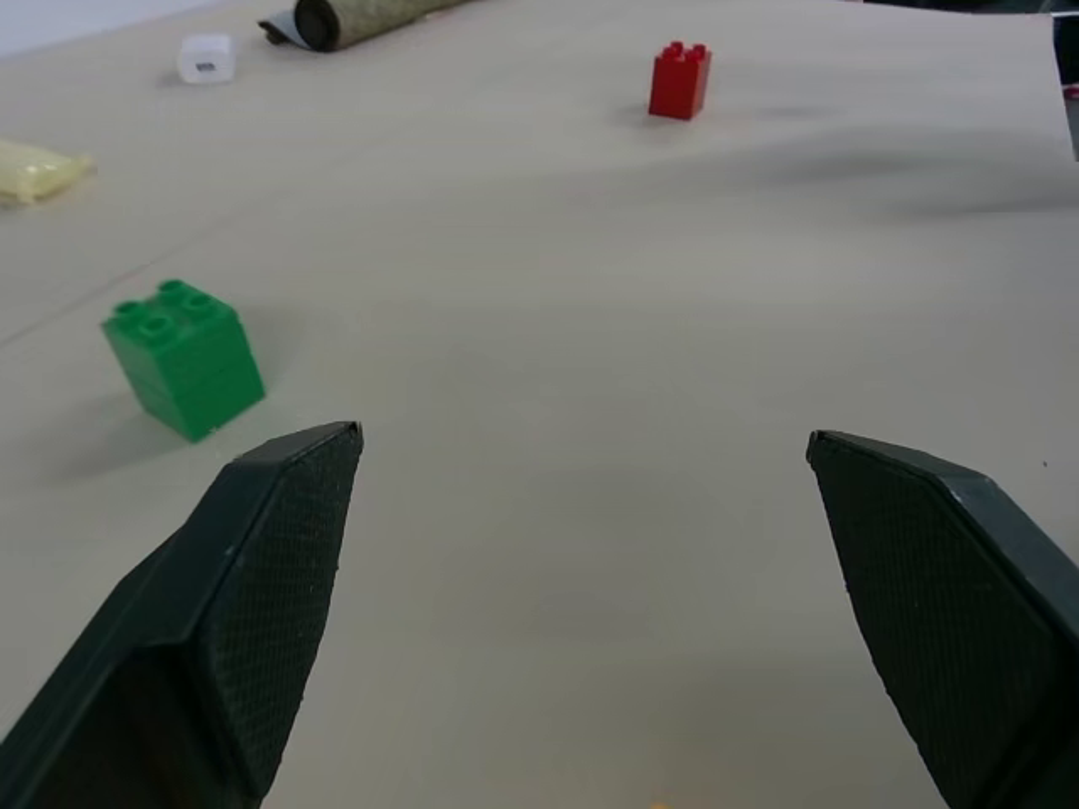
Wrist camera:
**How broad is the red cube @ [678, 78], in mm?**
About 34 mm across.

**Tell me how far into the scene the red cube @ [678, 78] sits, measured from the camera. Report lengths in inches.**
16.9 in.

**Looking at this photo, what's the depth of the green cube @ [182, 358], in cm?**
I'd say 20.7 cm.

